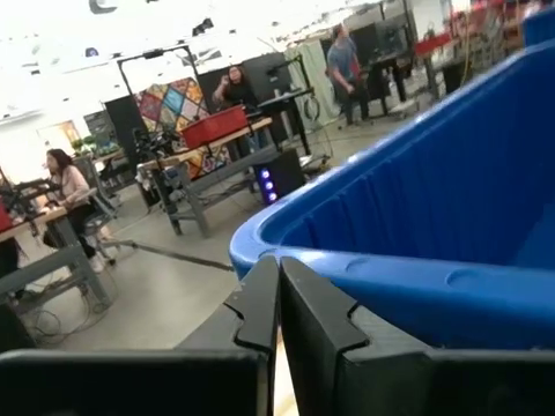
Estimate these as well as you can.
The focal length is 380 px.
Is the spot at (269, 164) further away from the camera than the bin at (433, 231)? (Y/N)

Y.

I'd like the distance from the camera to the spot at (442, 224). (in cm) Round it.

33cm.

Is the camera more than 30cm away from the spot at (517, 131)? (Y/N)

Y.

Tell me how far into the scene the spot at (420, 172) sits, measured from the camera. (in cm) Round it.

31cm.

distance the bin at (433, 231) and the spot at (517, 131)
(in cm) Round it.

26cm.

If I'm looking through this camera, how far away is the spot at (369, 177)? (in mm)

265mm.

